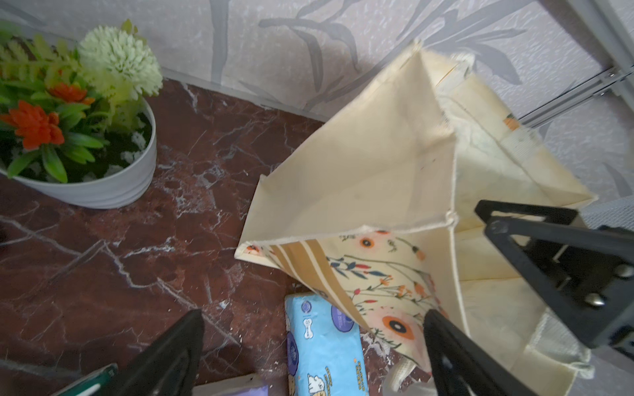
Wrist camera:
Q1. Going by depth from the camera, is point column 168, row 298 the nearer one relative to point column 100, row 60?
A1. No

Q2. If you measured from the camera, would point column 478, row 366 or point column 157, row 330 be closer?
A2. From the camera's viewpoint, the closer of point column 478, row 366 and point column 157, row 330 is point column 478, row 366.

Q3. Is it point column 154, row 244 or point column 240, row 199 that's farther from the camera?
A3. Seen from the camera, of point column 154, row 244 and point column 240, row 199 the further one is point column 240, row 199.

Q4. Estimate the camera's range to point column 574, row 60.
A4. In this image, the depth of point column 574, row 60 is roughly 489 millimetres.

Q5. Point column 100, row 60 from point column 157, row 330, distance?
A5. The actual distance between point column 100, row 60 and point column 157, row 330 is close to 281 millimetres.

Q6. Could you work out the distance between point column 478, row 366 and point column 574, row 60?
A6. A straight line from point column 478, row 366 to point column 574, row 60 would be 750 millimetres long.

